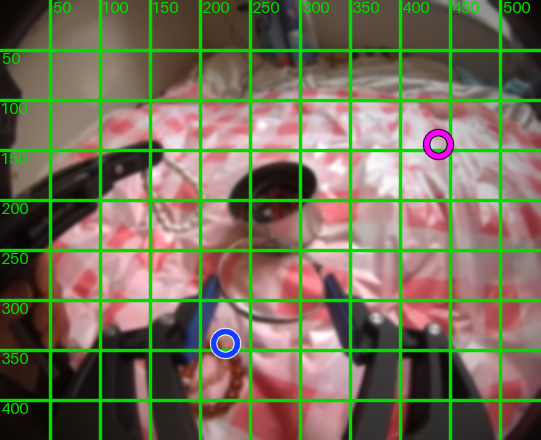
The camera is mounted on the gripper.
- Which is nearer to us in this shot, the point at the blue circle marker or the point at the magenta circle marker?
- the point at the blue circle marker
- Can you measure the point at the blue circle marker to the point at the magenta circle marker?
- about 412 mm
